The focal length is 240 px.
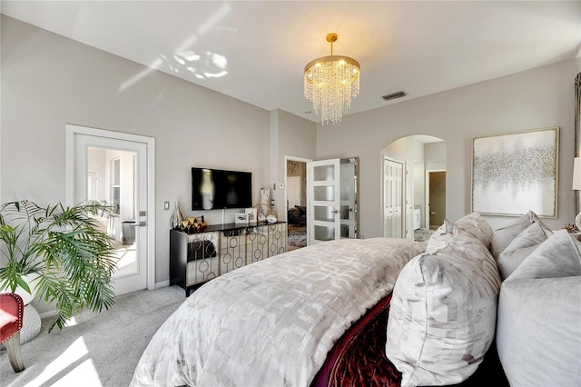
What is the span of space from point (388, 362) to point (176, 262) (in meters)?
3.04

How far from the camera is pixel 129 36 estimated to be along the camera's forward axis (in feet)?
8.30

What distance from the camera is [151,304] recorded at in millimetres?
2709

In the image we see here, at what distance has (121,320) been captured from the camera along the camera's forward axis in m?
2.36

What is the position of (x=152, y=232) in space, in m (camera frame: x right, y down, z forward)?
(-1.81, 0.51, 3.16)

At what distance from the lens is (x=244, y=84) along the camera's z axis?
3596mm

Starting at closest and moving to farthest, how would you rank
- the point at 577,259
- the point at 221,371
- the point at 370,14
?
1. the point at 577,259
2. the point at 221,371
3. the point at 370,14

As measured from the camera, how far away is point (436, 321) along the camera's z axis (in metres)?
0.66

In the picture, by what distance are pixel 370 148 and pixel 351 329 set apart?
4.17 meters

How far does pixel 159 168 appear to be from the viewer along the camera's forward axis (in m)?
3.24

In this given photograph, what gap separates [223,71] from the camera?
10.6ft

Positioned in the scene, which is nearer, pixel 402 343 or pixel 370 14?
pixel 402 343

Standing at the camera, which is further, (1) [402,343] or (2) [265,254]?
(2) [265,254]

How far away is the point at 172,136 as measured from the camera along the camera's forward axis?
336 centimetres

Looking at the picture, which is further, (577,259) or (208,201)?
(208,201)

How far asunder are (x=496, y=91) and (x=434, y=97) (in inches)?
30.6

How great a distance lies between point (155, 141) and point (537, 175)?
497 cm

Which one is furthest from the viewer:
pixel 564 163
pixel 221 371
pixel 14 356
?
pixel 564 163

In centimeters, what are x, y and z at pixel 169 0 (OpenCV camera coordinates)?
(-103, -164, 206)

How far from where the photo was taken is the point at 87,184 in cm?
271

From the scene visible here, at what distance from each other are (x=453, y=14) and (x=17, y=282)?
3972 mm

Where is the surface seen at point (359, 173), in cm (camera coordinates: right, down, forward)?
(139, -41, 481)

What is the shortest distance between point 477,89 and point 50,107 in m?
5.34
